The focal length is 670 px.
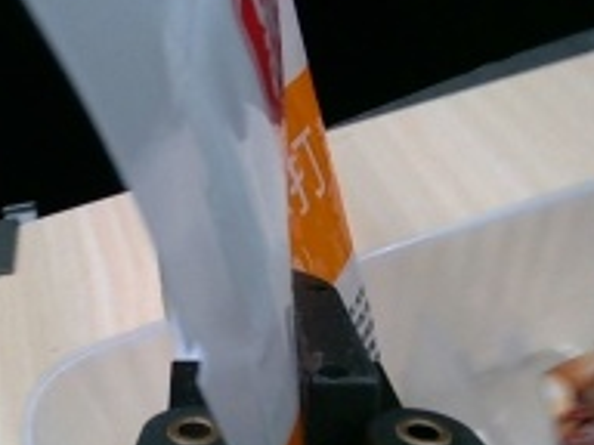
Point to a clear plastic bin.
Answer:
(477, 273)

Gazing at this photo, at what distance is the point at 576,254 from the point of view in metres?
0.278

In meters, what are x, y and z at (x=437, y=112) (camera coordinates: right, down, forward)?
(0.086, -0.068, 0.445)

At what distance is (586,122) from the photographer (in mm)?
431

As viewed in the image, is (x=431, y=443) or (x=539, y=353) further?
(x=539, y=353)

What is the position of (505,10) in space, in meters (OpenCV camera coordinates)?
(0.307, -0.316, 1.090)

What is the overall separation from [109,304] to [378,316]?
154mm

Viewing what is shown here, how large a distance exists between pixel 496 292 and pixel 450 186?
12.8cm

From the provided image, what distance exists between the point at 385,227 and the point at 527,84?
0.511 feet

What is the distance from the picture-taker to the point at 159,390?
0.238m

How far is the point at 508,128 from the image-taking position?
0.431 metres

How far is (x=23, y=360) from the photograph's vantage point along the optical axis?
31.8 cm

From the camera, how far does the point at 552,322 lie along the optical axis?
0.305 metres

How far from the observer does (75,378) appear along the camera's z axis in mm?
211

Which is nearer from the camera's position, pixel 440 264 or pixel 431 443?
pixel 431 443

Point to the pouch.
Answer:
(227, 162)

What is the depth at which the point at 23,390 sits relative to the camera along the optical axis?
1.004 feet

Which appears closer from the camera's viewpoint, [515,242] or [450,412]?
[515,242]
